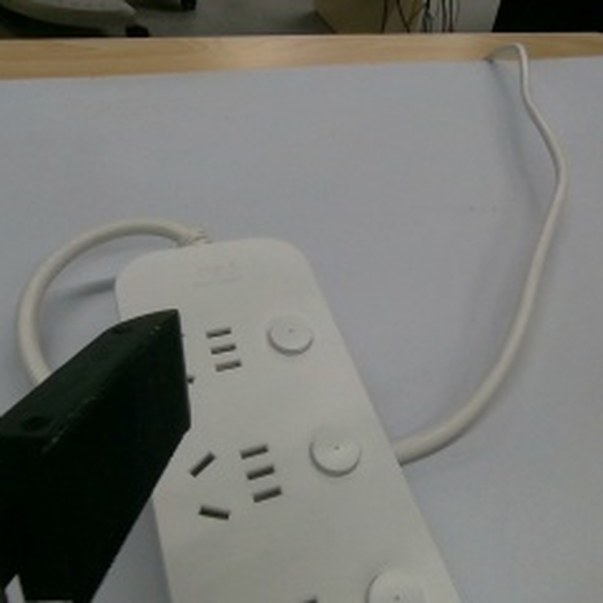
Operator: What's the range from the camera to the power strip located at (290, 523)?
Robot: 0.142m
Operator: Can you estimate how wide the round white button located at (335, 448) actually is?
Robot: 0.014m
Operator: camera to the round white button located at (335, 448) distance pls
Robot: 0.157m
